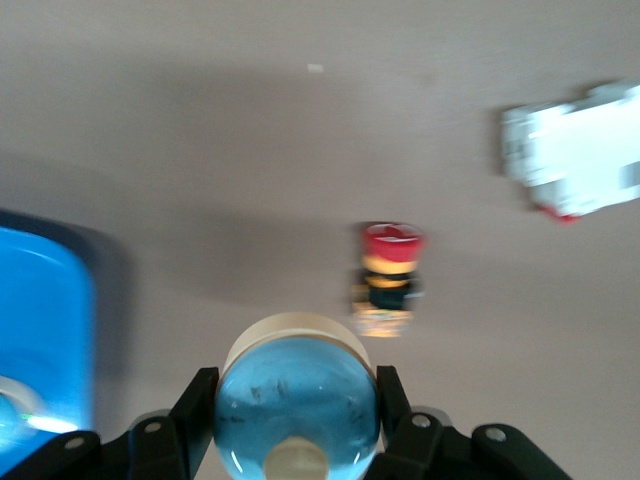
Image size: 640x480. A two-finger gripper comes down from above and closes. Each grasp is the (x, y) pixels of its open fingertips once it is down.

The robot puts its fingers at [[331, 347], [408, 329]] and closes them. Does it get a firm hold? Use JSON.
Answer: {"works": false, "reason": "slips"}

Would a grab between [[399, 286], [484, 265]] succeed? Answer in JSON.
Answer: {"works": false, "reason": "finger_hits_object"}

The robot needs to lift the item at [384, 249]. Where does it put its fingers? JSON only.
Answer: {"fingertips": [[346, 272], [425, 280]]}

